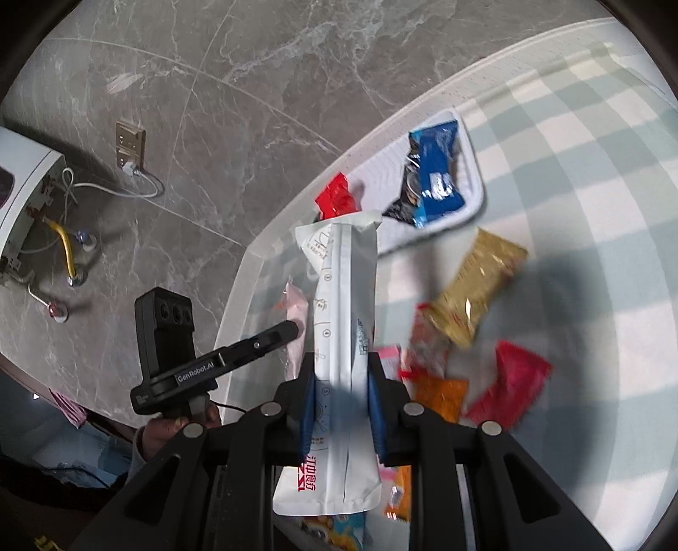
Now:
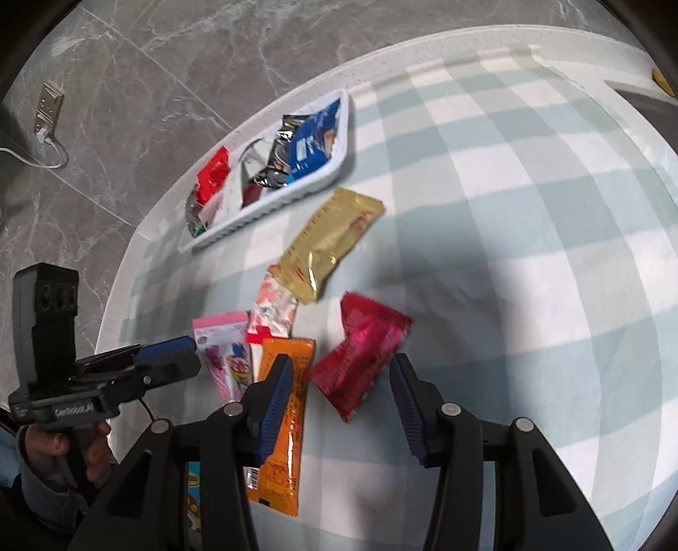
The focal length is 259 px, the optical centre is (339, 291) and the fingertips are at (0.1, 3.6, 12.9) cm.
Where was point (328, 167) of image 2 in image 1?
[468, 208]
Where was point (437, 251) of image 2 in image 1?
[573, 300]
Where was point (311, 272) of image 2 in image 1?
[468, 318]
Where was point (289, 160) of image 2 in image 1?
[421, 192]
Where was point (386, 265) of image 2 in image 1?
[531, 313]
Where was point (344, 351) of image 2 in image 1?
[497, 393]
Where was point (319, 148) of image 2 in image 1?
[452, 181]
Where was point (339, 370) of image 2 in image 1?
[494, 411]
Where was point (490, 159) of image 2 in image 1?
[610, 197]
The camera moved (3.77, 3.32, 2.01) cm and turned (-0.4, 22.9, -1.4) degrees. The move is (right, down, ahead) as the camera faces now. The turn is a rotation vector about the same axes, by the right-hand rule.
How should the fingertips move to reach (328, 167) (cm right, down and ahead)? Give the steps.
Match in image 1: (468, 208)
Lens distortion: noticeable, but triangulation still works here
Corrected for the turn = (468, 208) rotated by (0.4, -22.9, 1.4) degrees = (357, 216)
Disparity in y = 216 − 167 = 49 px
Pixels from centre = 216 − 291 = -75 px
Depth = (focal length × move down − pixels from centre × move ahead) ÷ disparity = (259 × 3.32 − (-75) × 2.01) ÷ 49 = (859.88 − (-150.75)) ÷ 49 = 1010.63 ÷ 49 = 20.6 cm
Right of the camera ≈ -1.0 cm
Down from the camera ≈ -10.7 cm
Offset = (right, down, depth) − fingertips = (-1.0, -10.7, 20.6) − (0.1, 3.6, 12.9) = (-1.1, -14.3, 7.7) cm
Would closing now pinch that exact spot? no
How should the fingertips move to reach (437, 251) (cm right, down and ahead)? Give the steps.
Match in image 1: (573, 300)
Lens distortion: too large to triangulate
Estimated depth ≈ 15.3 cm
Right of the camera ≈ 6.1 cm
Down from the camera ≈ -2.5 cm
Offset = (right, down, depth) − fingertips = (6.1, -2.5, 15.3) − (0.1, 3.6, 12.9) = (6.0, -6.1, 2.4) cm
Would closing now pinch that exact spot? no
